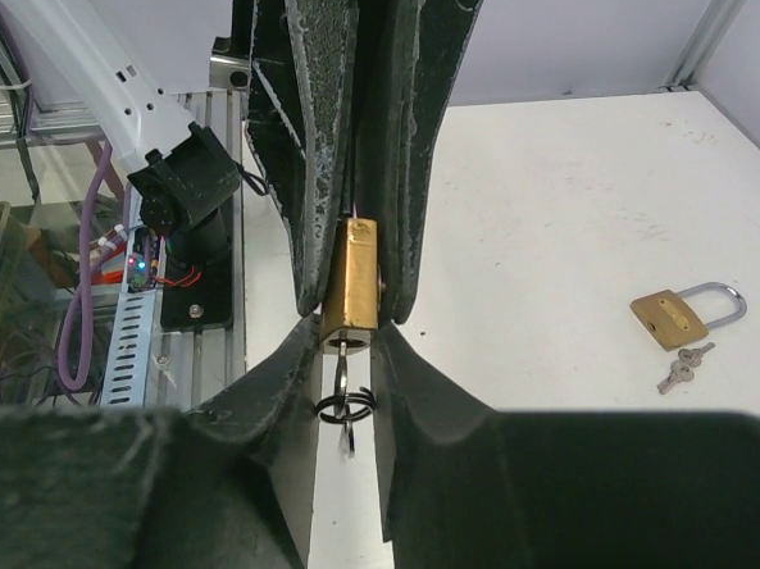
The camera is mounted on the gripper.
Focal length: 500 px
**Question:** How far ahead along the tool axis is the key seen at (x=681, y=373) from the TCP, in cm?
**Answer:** About 14 centimetres.

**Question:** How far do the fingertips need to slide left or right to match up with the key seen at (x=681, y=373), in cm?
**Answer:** 31 centimetres to the right.

